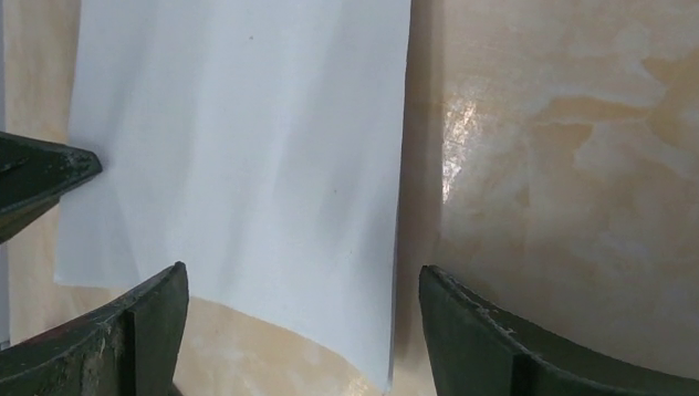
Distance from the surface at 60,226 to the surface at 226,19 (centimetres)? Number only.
15.5
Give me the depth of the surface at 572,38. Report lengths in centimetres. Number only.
11.5
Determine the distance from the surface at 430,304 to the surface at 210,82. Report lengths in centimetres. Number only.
14.2
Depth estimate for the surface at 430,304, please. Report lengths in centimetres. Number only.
13.6
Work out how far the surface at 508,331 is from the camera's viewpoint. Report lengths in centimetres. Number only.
9.4
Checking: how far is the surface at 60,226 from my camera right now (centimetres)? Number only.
25.8
